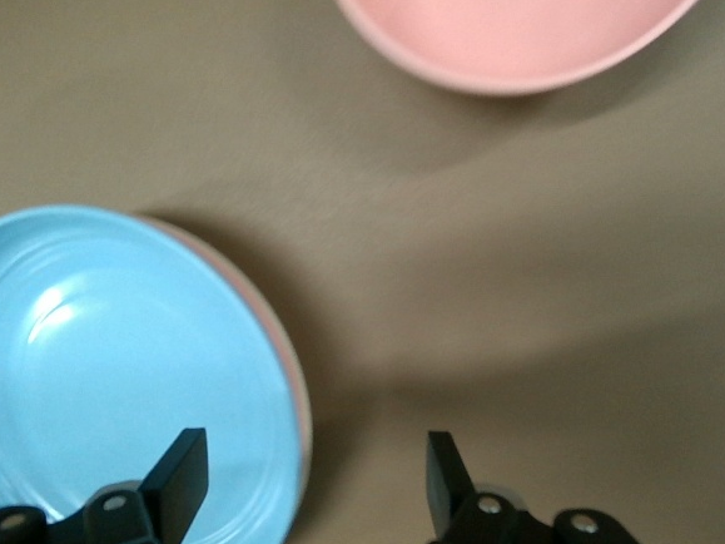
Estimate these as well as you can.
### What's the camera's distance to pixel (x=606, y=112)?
21 cm

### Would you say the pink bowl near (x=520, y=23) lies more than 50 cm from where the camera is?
no

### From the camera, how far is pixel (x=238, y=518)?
22 cm

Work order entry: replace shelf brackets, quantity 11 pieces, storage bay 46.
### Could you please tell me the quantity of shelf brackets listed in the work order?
11 pieces

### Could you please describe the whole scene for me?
A shiny light blue dish sits on top of a pinkish one at the left of a plain beige-brown surface, and part of a pink dish shows at the top right. Two black gripper fingers with visible screws reach in from the bottom edge, and soft shadows fall across the surface.

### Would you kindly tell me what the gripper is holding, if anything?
It doesn't appear to be holding anything.

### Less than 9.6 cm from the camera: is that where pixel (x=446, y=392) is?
no

